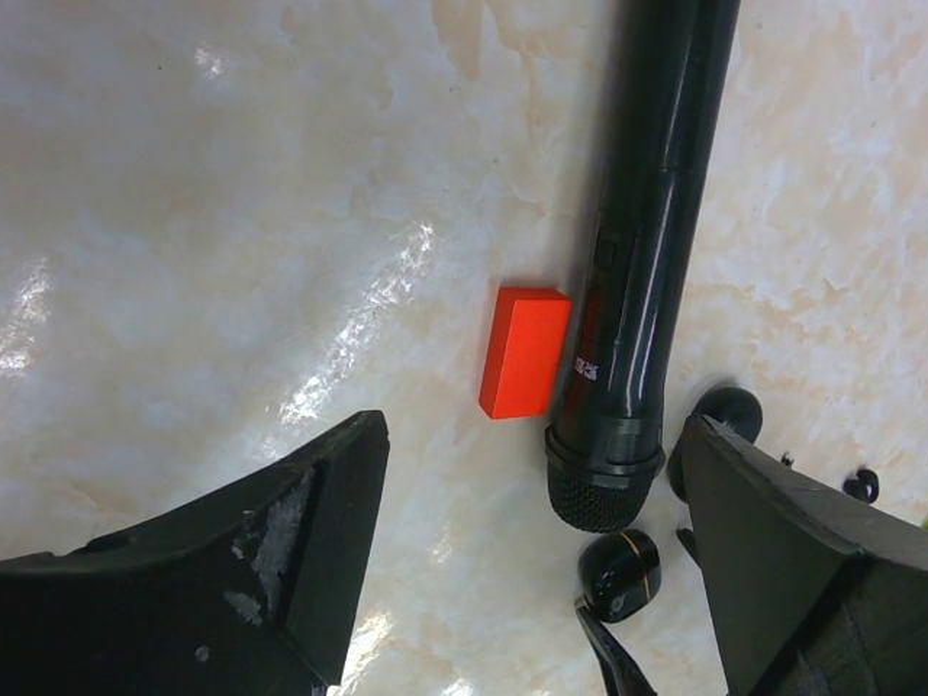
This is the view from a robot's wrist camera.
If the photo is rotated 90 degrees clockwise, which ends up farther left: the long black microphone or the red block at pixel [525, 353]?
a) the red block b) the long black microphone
a
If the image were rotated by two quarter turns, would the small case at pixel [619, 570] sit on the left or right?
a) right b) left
b
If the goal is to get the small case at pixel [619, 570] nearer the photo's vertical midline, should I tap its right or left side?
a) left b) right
b
